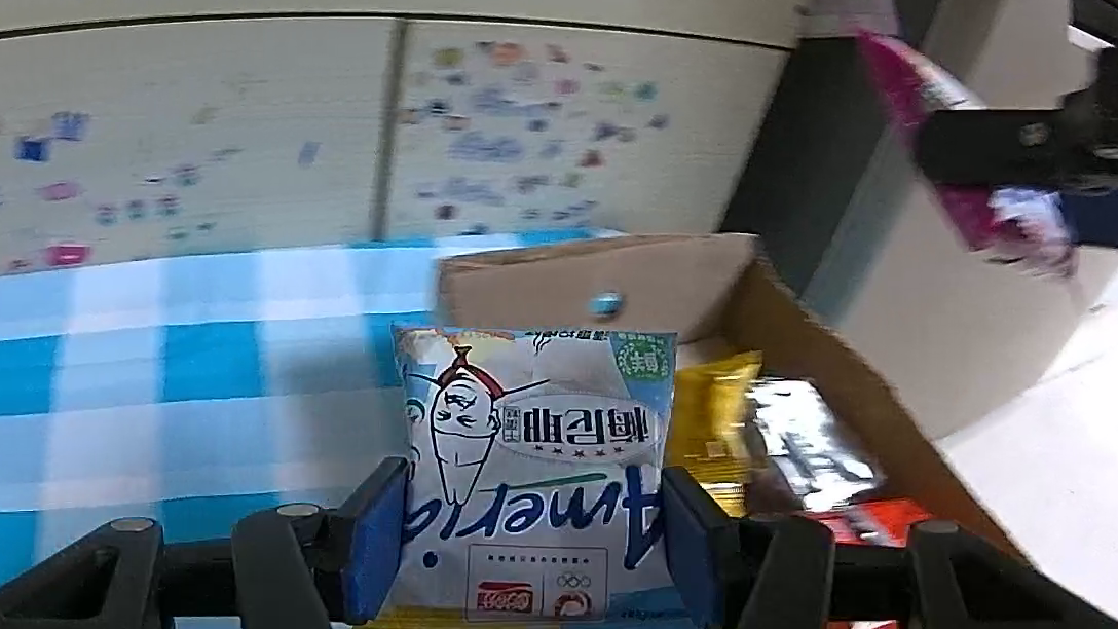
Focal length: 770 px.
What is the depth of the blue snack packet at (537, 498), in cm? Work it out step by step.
True size ~ 5.6 cm
Endpoints: (535, 624), (540, 332)
Size in pixels = sqrt((540 - 535)**2 + (624 - 332)**2) = 292 px
Distance from the camera = focal length * true size / size in pixels = 770 * 5.6 / 292 = 14.8 cm
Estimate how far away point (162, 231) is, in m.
0.393
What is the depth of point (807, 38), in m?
0.533
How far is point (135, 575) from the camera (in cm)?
7.7
